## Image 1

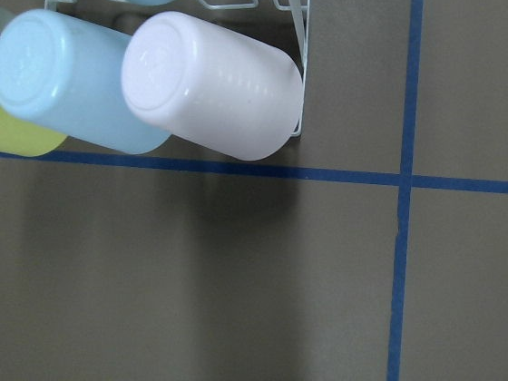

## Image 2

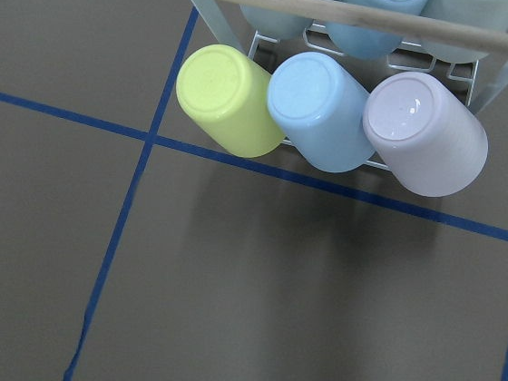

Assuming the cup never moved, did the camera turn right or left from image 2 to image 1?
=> right
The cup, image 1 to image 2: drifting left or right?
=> right
